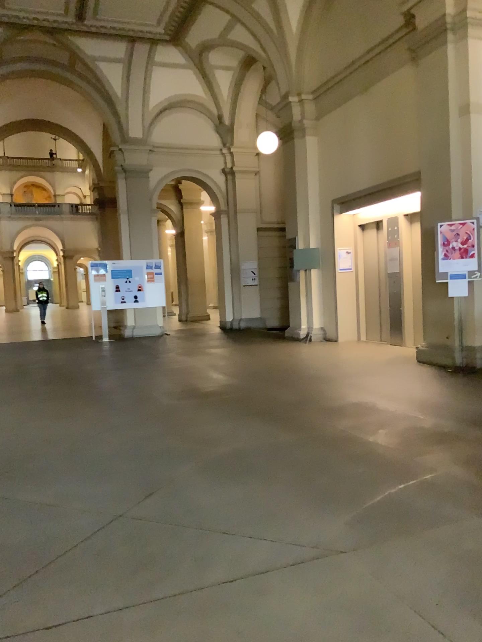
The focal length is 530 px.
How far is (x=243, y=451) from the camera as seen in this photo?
365cm

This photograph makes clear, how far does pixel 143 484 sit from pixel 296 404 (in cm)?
214

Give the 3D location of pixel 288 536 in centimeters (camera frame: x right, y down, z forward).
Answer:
(22, 100, 238)

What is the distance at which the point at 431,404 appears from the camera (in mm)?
4637

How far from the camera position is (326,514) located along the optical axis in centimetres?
259

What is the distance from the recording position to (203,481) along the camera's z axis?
3.11 metres

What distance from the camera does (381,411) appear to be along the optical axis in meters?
4.50

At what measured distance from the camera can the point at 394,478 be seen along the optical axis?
9.79 feet

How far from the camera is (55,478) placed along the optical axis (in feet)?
10.7

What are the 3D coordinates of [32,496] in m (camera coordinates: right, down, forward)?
(-1.16, 1.02, 2.98)

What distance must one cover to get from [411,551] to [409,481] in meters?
0.77

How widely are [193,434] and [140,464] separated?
2.39 ft

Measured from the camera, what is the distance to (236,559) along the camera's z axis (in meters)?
2.20

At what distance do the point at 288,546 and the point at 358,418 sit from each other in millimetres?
2161

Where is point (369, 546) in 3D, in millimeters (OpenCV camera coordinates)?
(546, 985, 2250)

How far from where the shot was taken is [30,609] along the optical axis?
6.29 feet
